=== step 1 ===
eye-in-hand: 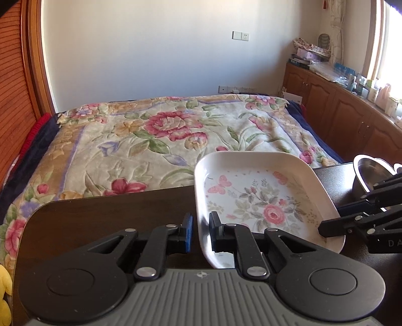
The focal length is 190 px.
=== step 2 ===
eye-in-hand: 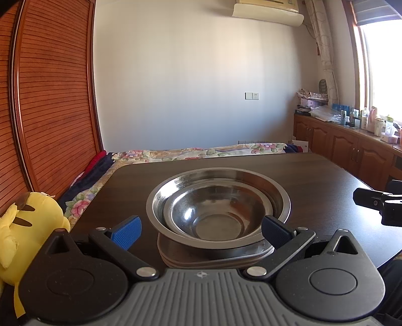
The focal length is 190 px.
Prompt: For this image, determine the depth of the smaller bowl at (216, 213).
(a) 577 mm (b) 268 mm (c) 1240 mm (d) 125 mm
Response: b

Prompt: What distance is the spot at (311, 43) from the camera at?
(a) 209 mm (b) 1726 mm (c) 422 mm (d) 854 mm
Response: b

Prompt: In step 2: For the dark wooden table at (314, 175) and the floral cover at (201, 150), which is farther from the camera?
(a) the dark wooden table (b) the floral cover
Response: b

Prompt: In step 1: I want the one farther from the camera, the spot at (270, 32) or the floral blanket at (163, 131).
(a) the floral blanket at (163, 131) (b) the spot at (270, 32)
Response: b

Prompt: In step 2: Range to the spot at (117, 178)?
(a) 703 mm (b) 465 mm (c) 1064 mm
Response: b

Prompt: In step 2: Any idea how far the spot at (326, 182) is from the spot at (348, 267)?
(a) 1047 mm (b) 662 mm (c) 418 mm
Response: c

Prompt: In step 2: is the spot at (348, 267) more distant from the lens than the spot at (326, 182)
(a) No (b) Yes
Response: a

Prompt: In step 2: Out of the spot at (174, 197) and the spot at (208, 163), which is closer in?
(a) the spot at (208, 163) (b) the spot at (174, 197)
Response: b

